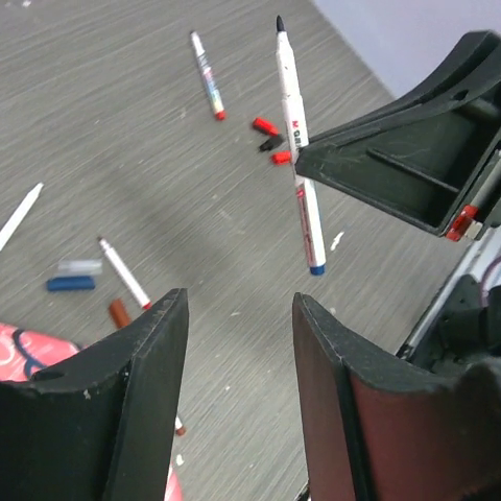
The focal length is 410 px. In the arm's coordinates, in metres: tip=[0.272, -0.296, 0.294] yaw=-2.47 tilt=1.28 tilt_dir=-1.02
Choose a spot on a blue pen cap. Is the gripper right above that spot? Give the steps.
Blue pen cap: pixel (57, 284)
Spot straight below the gripper: (136, 367)
Gap right in the image ~ -0.080 m
Gap up in the image ~ 0.069 m
Image right, in the arm's axes = (cos(yaw), sin(yaw)) = (cos(-2.47), sin(-2.47)) = (-0.783, -0.622)
Image up, in the arm's axes = (-sin(yaw), cos(yaw)) = (0.622, -0.783)
Move = gap right * image right + gap up * image up = -0.080 * (-0.783, -0.622) + 0.069 * (0.622, -0.783) = (0.106, -0.004) m
New position = tip + move = (0.272, -0.296) + (0.106, -0.004) = (0.378, -0.300) m
Distance to move = sqrt(0.106**2 + (-0.004)**2) = 0.106 m
Lined up (within 0.02 m)? 0.106 >= 0.02, so no
